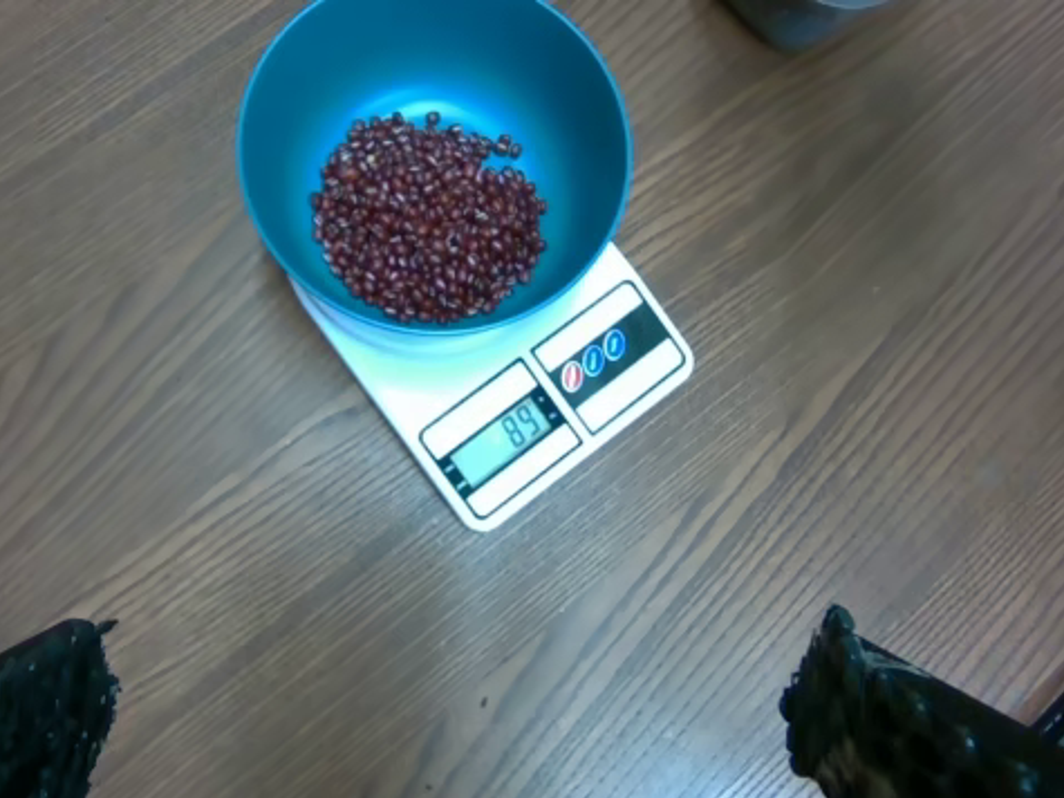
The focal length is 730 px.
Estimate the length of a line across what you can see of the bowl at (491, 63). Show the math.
Real size ≈ 16.7 cm
Opposite edges: (238, 166), (630, 166)
Size in pixels = 630 - 238 = 392 px
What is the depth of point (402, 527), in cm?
38.0
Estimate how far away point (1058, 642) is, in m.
0.39
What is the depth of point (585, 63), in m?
0.32
